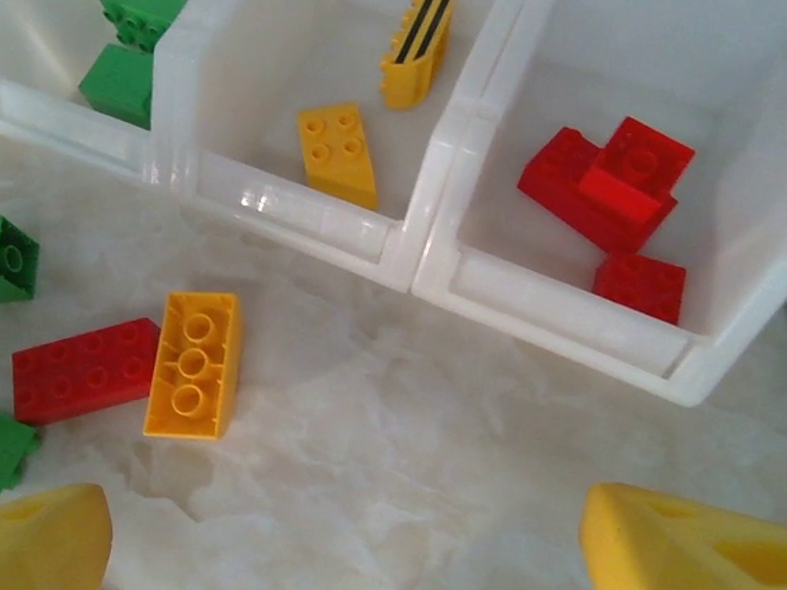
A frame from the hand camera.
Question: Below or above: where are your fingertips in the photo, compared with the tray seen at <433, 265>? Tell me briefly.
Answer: The fingertips appear below the tray seen at <433, 265> in the photo.

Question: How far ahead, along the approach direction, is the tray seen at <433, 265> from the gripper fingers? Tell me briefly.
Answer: 5.4 inches more.

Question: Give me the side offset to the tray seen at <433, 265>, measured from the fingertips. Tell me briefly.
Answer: Close to 1.4 inches right.

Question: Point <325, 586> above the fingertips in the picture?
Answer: No.

